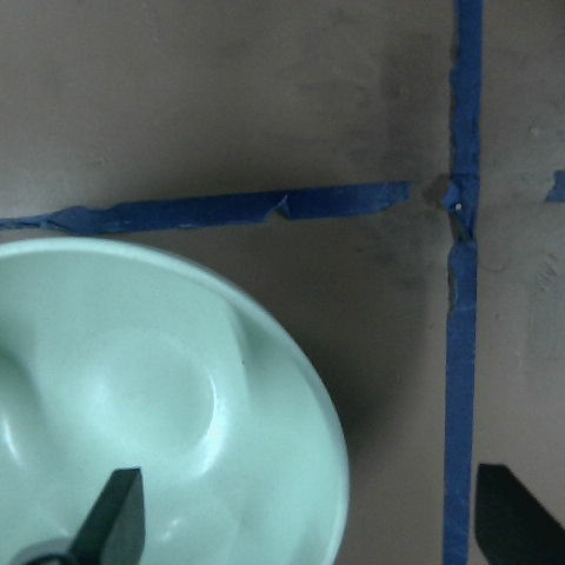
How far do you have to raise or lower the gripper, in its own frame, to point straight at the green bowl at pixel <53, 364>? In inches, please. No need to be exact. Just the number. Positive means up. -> 1
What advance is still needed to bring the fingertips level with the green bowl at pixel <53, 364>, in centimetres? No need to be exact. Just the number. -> 3
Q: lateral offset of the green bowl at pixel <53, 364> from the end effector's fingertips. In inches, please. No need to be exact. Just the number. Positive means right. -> -3
